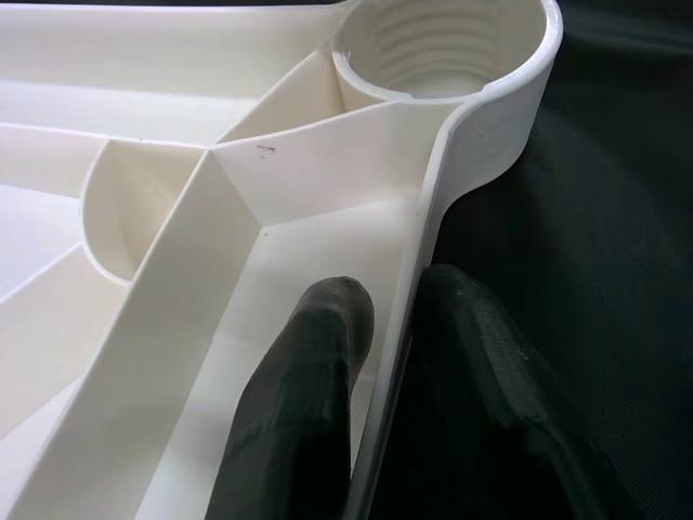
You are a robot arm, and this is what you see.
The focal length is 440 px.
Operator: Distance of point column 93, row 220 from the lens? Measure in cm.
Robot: roughly 12.2 cm
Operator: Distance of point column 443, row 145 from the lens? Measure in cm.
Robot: roughly 10.4 cm
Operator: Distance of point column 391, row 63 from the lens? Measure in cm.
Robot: roughly 15.6 cm
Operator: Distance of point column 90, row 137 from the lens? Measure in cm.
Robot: roughly 14.8 cm
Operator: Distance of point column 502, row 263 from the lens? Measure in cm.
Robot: roughly 13.8 cm
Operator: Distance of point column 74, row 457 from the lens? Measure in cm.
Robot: roughly 9.3 cm
